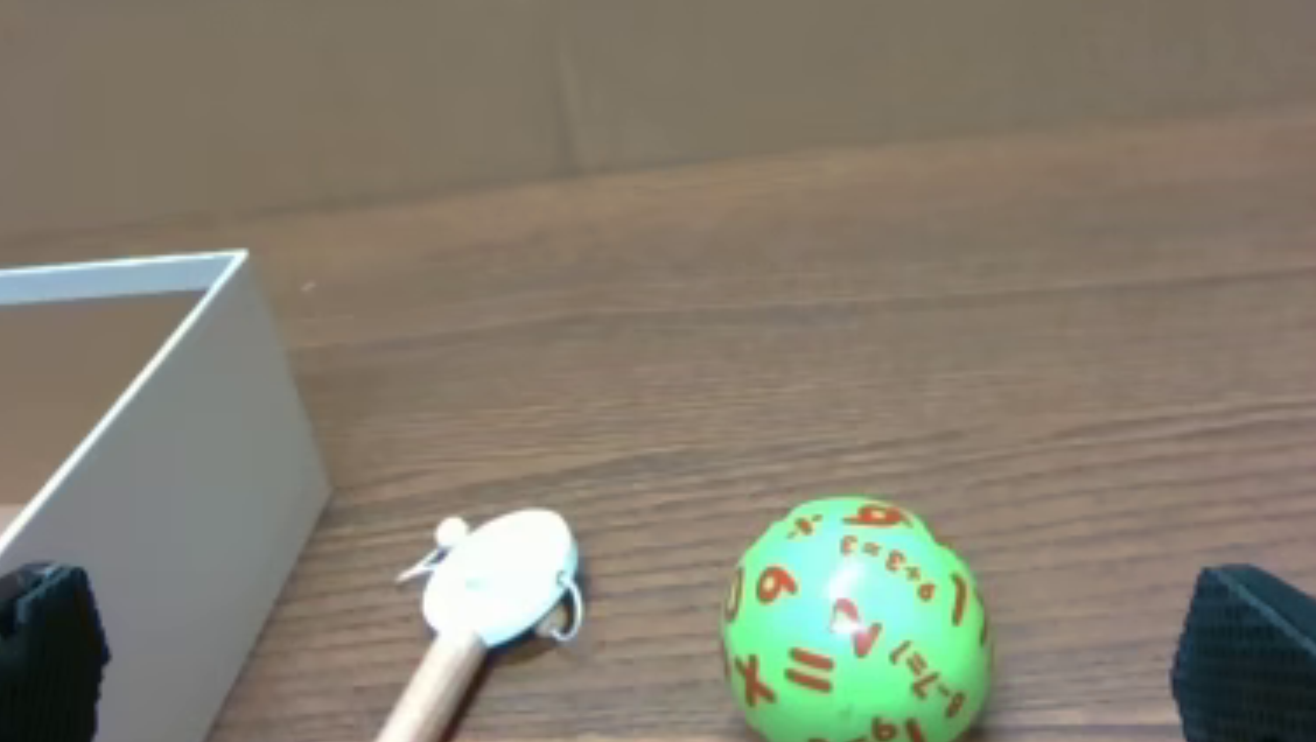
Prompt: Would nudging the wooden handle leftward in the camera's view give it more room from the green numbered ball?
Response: Yes.

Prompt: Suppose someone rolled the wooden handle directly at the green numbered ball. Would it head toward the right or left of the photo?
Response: Right.

